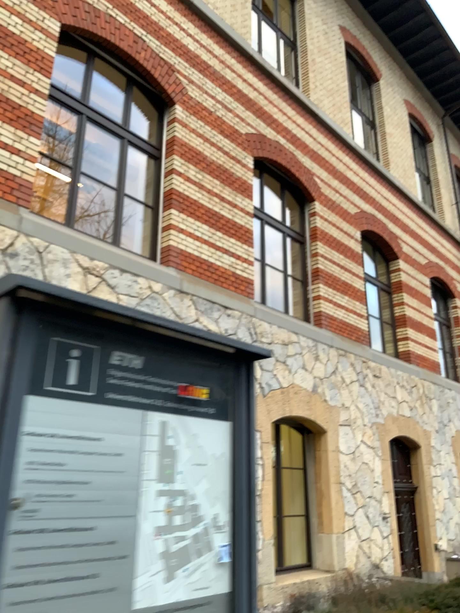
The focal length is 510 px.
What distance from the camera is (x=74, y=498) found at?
1467 millimetres

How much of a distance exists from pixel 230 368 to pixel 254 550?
2.22 ft

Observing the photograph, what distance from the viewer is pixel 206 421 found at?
1928 mm

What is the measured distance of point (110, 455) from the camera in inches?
62.5

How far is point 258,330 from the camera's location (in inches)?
88.0

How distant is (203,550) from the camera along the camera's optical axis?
1.77 m

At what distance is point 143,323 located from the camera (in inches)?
68.3

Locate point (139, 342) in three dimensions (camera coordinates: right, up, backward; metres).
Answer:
(-0.31, -0.15, -1.78)

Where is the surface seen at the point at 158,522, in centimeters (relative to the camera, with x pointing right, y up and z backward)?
(-23, -72, -166)

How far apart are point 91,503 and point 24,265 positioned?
3.49 meters

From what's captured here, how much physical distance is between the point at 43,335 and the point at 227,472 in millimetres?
886

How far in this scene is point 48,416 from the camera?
1.47 meters

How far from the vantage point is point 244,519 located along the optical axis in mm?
1900

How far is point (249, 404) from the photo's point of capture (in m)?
2.07

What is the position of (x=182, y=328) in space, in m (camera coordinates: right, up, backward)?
(-0.17, -0.10, -1.83)
